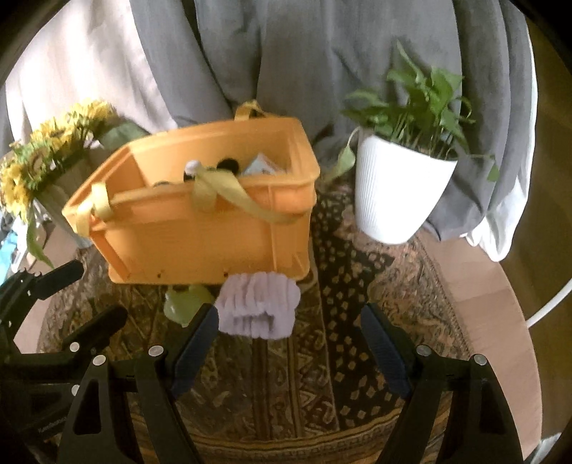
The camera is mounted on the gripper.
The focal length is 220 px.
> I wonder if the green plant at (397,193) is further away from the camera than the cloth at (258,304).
yes
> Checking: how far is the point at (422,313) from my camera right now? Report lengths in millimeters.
229 mm
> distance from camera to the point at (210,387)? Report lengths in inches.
7.0 in
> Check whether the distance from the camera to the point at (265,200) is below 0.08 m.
no
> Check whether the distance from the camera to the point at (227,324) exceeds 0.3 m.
no
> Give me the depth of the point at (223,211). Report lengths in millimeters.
174 mm
